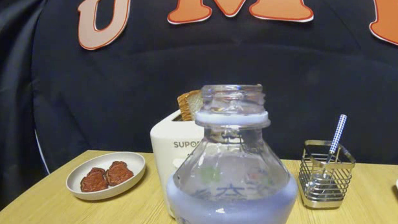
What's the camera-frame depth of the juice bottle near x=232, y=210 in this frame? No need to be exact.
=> 6 cm
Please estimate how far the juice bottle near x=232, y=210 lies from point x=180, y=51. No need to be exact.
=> 52 cm
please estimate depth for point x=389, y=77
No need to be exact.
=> 36 cm
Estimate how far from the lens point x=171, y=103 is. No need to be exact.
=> 57 cm
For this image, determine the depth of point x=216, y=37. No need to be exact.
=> 49 cm
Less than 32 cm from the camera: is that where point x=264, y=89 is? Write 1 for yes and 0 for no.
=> 0
